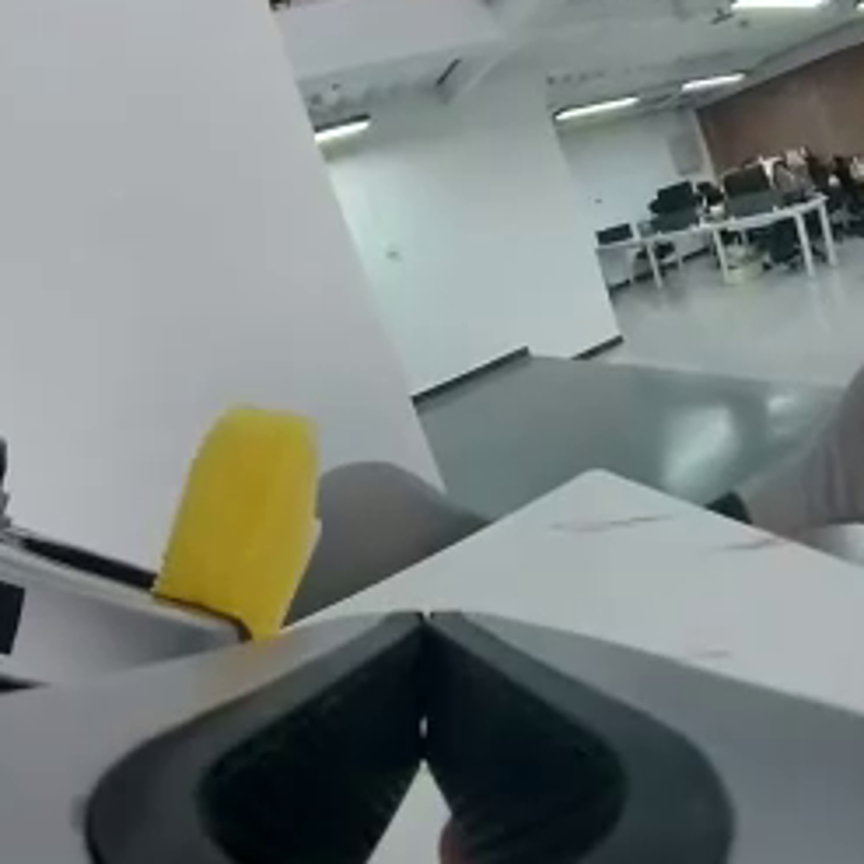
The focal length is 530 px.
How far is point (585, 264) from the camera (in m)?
4.66
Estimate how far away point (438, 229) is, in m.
4.34
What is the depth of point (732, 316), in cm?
414.7
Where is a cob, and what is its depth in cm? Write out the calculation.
Location: (232, 515)
Edge pixels: (179, 497), (316, 539)
Apparent size = √((316 - 179)² + (539 - 497)²) = 143 px
True size ≈ 4.8 cm
Depth = focal length · true size / apparent size = 530 · 4.8 / 143 = 17.8 cm
